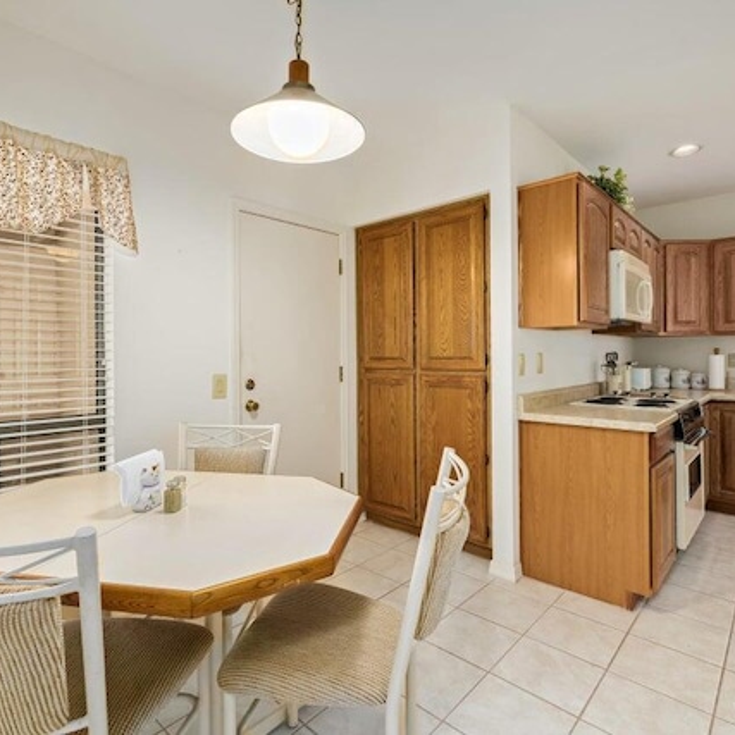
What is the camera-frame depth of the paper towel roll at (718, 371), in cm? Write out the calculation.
Opposite edges: (717, 353), (717, 390)
Physical size parallel to the image plane ≈ 32.0 cm
Size in the image = 390 - 353 = 37 px
Focal length ≈ 460 px
Depth = focal length × physical size / size in the image = 460 × 32.0 / 37 = 397.8 cm
